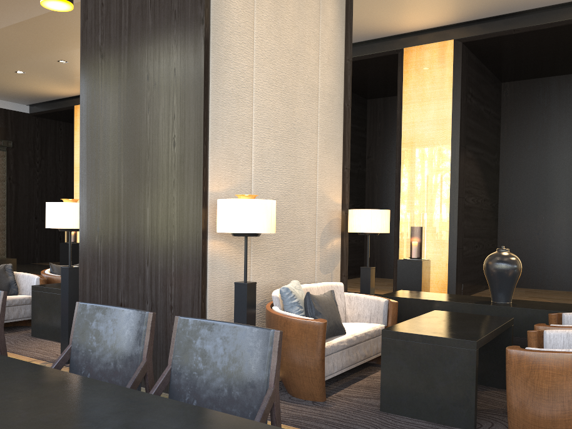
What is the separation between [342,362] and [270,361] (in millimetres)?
2331

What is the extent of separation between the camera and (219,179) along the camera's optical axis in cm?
376

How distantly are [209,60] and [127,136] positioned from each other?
829 mm

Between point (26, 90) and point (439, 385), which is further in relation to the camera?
point (26, 90)

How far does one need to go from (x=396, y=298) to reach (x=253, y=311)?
6.65ft

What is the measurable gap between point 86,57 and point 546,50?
7.89m

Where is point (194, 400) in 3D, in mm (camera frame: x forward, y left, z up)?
(1886, 316, -646)

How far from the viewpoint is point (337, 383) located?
13.3ft

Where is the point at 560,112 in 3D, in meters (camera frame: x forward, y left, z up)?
(10.84, -5.25, 1.94)

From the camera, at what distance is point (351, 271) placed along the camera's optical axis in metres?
12.4

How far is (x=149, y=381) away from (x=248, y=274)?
2.02 metres

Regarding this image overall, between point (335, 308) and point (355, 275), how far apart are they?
862 cm

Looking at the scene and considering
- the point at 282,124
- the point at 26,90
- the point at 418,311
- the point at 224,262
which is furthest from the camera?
the point at 26,90

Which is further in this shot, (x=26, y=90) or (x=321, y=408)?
(x=26, y=90)

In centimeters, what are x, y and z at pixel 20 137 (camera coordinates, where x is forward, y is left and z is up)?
(1515, 729, 210)

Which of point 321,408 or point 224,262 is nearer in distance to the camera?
point 321,408

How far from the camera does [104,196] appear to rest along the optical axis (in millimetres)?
4105

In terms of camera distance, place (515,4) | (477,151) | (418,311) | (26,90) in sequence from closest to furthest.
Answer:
(418,311) → (515,4) → (477,151) → (26,90)

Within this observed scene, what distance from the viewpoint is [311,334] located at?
11.6 ft

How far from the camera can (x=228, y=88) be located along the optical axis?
385 cm

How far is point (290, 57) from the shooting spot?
452cm

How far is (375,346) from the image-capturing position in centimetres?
444

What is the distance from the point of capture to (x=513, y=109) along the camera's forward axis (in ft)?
37.1
